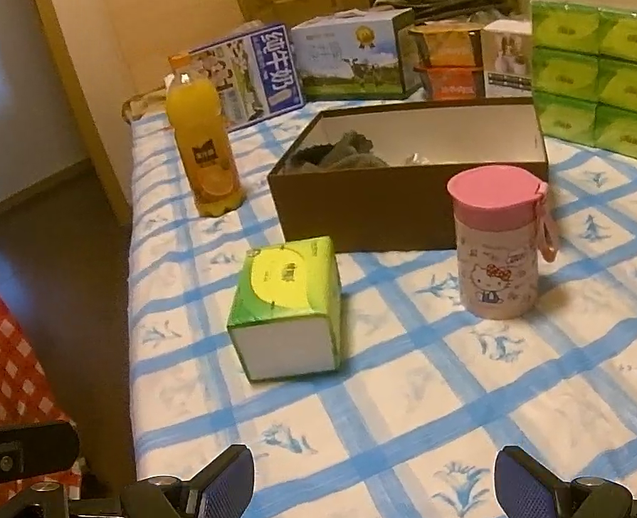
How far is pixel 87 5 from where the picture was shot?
1.714m

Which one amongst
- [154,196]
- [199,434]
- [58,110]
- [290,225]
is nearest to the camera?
[199,434]

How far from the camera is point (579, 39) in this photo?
0.752 metres

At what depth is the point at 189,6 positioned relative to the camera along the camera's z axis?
1.777 meters

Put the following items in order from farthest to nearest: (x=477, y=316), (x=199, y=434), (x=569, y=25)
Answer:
(x=569, y=25), (x=477, y=316), (x=199, y=434)

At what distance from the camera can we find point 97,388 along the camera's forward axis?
141.5 centimetres

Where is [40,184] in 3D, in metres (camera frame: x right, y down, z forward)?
(-1.725, -0.500, 2.962)

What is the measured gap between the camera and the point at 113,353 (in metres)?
1.525

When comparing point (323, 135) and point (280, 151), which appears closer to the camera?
point (323, 135)

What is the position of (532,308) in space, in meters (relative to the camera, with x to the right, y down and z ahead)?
(0.225, 0.049, 0.529)

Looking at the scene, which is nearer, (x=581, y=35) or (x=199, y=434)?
(x=199, y=434)

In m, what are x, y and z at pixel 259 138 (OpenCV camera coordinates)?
(-0.134, -0.270, 1.169)

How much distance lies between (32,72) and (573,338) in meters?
3.119

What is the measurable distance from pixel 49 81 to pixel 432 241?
2857 mm

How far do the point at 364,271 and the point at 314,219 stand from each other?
0.092 m

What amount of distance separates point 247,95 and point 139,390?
86.7cm

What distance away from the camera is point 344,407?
0.479 metres

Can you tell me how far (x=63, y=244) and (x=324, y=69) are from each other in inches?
64.68

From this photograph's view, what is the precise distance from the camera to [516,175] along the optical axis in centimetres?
50.1

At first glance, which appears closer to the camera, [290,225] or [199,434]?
[199,434]

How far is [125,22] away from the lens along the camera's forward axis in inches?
68.58

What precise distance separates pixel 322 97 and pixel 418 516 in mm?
1113

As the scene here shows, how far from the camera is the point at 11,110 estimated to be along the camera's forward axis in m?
2.695
